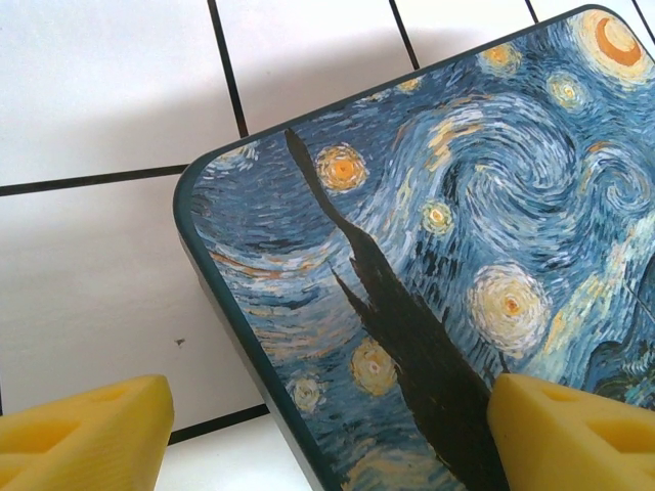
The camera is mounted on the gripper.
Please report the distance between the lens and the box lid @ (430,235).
It's roughly 10.0 cm from the lens.
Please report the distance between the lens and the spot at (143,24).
It's roughly 17.9 cm from the lens.
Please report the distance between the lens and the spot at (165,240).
It's roughly 15.5 cm from the lens.
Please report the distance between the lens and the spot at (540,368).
It's roughly 9.7 cm from the lens.
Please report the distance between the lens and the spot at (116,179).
It's roughly 15.7 cm from the lens.
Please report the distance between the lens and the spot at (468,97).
It's roughly 11.6 cm from the lens.
